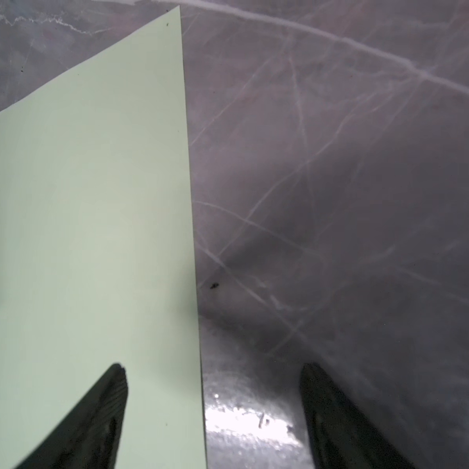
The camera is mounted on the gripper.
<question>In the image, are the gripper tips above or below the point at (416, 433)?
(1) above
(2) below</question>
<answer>(1)</answer>
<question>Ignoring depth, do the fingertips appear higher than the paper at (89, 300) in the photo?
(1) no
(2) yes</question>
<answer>(1)</answer>
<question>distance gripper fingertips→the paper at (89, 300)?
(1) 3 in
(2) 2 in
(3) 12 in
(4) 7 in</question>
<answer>(1)</answer>
